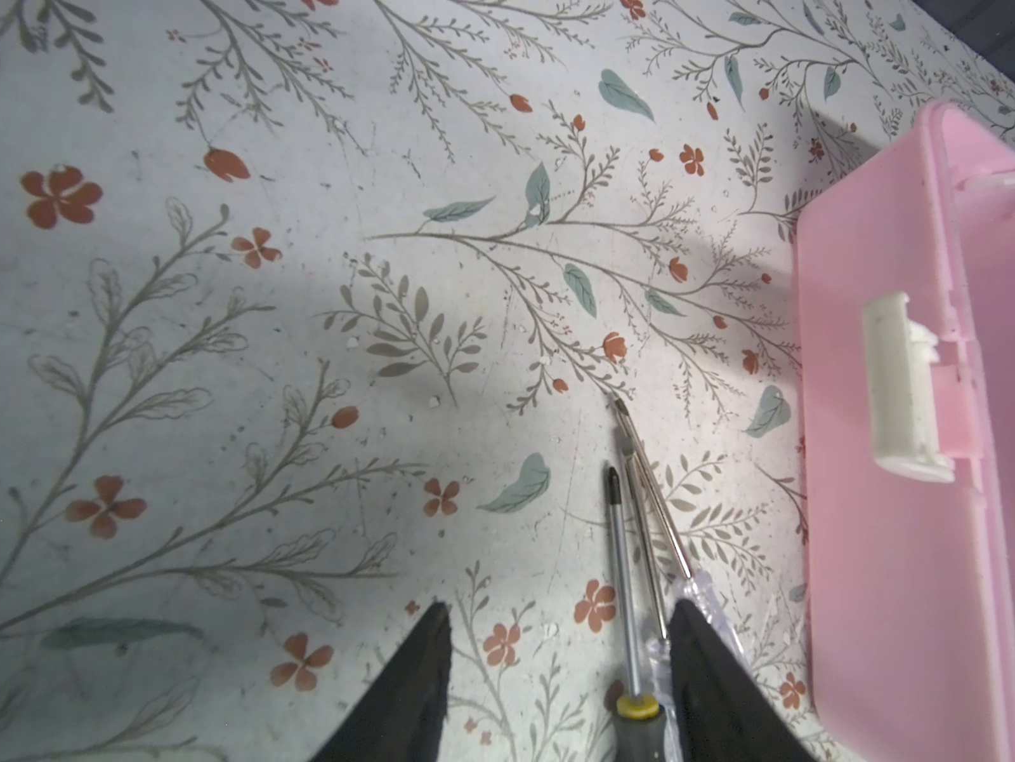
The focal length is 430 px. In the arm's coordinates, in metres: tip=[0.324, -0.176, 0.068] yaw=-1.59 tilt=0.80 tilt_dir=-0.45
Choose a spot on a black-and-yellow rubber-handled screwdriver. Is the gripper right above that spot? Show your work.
Black-and-yellow rubber-handled screwdriver: at (641, 715)
Where the gripper would land: (490, 584)
Error right in the image: about 0.048 m
Error up in the image: about -0.039 m
Image right, in the arm's axes = (cos(yaw), sin(yaw)) = (cos(-1.59), sin(-1.59)) = (-0.019, -1.000)
Image up, in the arm's axes = (-sin(yaw), cos(yaw)) = (1.000, -0.019)
Move = error right * image right + error up * image up = 0.048 * (-0.019, -1.000) + (-0.039) * (1.000, -0.019) = (-0.040, -0.047) m
New position = tip + move = (0.324, -0.176) + (-0.040, -0.047) = (0.284, -0.223) m
Length of the move = sqrt((-0.040)^2 + (-0.047)^2) = 0.062 m
Lined up (within 0.02 m)? 0.062 >= 0.02, so no
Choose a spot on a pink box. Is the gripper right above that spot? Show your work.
Pink box: at (975, 601)
Where the gripper would land: (490, 584)
Error right in the image: about 0.142 m
Error up in the image: about -0.005 m
Image right, in the arm's axes = (cos(yaw), sin(yaw)) = (cos(-1.59), sin(-1.59)) = (-0.019, -1.000)
Image up, in the arm's axes = (-sin(yaw), cos(yaw)) = (1.000, -0.019)
Move = error right * image right + error up * image up = 0.142 * (-0.019, -1.000) + (-0.005) * (1.000, -0.019) = (-0.008, -0.142) m
New position = tip + move = (0.324, -0.176) + (-0.008, -0.142) = (0.316, -0.318) m
Length of the move = sqrt((-0.008)^2 + (-0.142)^2) = 0.142 m
Lined up (within 0.02 m)? 0.142 >= 0.02, so no
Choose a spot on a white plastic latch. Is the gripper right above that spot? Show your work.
White plastic latch: at (899, 342)
Where the gripper would land: (490, 584)
Error right in the image: about 0.100 m
Error up in the image: about 0.068 m
Image right, in the arm's axes = (cos(yaw), sin(yaw)) = (cos(-1.59), sin(-1.59)) = (-0.019, -1.000)
Image up, in the arm's axes = (-sin(yaw), cos(yaw)) = (1.000, -0.019)
Move = error right * image right + error up * image up = 0.100 * (-0.019, -1.000) + 0.068 * (1.000, -0.019) = (0.066, -0.101) m
New position = tip + move = (0.324, -0.176) + (0.066, -0.101) = (0.390, -0.277) m
Length of the move = sqrt(0.066^2 + (-0.101)^2) = 0.121 m
Lined up (within 0.02 m)? 0.121 >= 0.02, so no
